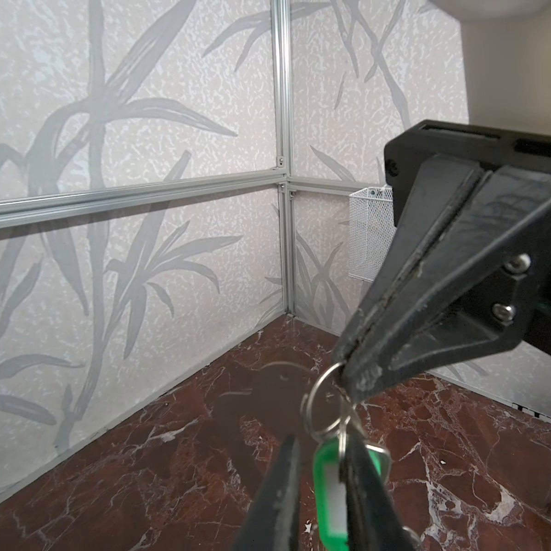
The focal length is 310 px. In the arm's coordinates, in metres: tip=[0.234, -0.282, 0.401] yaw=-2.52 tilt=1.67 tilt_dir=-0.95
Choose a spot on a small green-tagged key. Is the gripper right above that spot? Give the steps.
Small green-tagged key: pixel (325, 463)
Where the gripper would land: (319, 464)
Error right in the image ~ 0.002 m
Error up in the image ~ 0.000 m
Image right, in the arm's axes = (cos(yaw), sin(yaw)) = (cos(-2.52), sin(-2.52)) = (-0.813, -0.582)
Image up, in the arm's axes = (-sin(yaw), cos(yaw)) = (0.582, -0.813)
Move = error right * image right + error up * image up = 0.002 * (-0.813, -0.582) + 0.000 * (0.582, -0.813) = (-0.002, -0.001) m
New position = tip + move = (0.234, -0.282) + (-0.002, -0.001) = (0.232, -0.283) m
Distance to move = sqrt((-0.002)**2 + (-0.001)**2) = 0.002 m
Lined up (within 0.02 m)? 0.002 < 0.02, so yes
